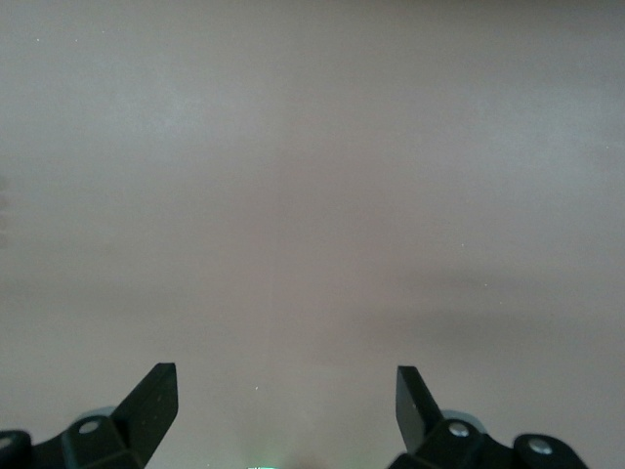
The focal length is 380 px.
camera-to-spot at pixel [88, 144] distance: 59.5 cm
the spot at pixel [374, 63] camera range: 56.6 cm
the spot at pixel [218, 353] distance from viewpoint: 64.8 cm
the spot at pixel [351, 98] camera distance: 57.6 cm
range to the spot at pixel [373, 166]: 59.1 cm
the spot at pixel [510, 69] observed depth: 56.4 cm
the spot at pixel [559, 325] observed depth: 62.6 cm
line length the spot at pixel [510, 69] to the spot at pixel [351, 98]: 24.2 cm
